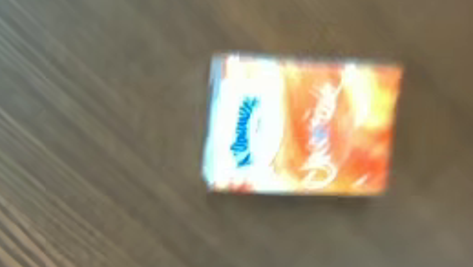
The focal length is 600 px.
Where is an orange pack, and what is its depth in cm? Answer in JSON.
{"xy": [302, 110], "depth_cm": 23.1}
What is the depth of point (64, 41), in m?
0.243
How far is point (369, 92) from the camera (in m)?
0.234
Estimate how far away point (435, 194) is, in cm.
27.8
